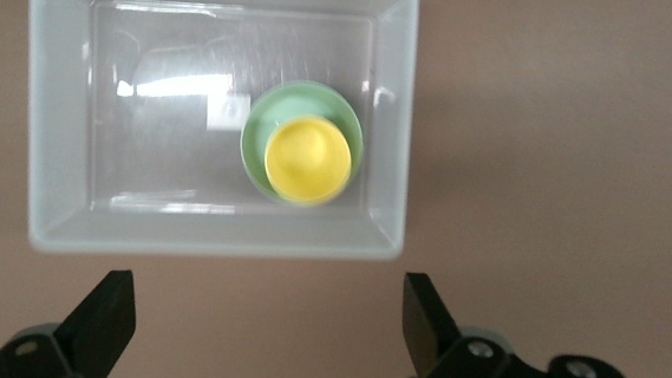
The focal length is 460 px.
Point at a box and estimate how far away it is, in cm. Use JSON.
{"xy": [57, 110], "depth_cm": 41.3}
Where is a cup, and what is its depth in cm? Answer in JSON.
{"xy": [307, 160], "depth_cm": 42.2}
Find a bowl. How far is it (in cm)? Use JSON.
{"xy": [268, 119], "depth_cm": 44.2}
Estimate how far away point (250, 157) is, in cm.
44.3
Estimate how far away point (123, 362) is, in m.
0.50
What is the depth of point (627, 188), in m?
0.52
